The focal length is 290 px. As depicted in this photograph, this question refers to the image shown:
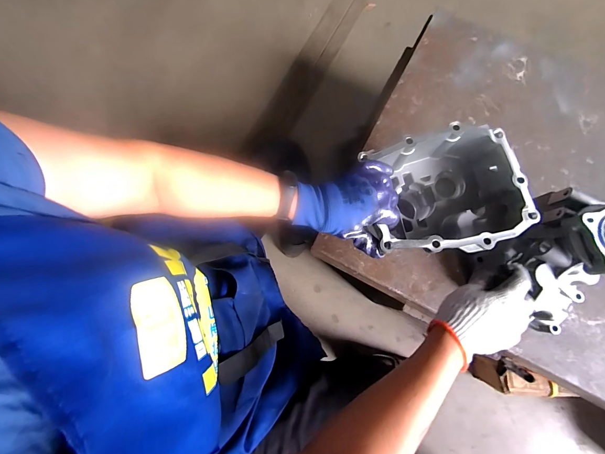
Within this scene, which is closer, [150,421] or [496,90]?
[150,421]

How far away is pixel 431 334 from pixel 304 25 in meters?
1.26

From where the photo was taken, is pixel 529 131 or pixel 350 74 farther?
pixel 350 74

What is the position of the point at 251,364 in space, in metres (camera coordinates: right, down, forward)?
(-0.070, 0.188, 0.405)

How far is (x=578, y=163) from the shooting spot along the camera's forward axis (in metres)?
0.66

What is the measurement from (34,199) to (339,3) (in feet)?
4.85

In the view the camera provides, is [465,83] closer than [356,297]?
Yes

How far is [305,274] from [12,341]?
854 millimetres

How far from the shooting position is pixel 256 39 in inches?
46.63

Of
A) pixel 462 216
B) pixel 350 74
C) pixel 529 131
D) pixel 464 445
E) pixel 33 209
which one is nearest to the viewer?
pixel 33 209

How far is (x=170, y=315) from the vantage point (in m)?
0.25

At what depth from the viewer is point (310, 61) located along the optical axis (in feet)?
3.89

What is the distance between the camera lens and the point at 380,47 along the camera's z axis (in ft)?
3.88

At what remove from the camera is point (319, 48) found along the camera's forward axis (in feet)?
3.88

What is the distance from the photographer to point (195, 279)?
0.34 meters

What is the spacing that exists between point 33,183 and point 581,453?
1393 mm

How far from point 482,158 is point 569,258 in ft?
0.70

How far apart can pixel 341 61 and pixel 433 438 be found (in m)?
1.35

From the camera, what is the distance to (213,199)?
1.196 feet

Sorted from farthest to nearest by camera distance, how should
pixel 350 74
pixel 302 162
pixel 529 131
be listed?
pixel 350 74 → pixel 529 131 → pixel 302 162

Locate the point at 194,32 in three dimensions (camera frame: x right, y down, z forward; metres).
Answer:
(-0.487, -0.878, 1.299)

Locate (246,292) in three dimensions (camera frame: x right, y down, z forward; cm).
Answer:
(-8.3, 9.7, 43.6)

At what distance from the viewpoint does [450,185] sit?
1.773 ft
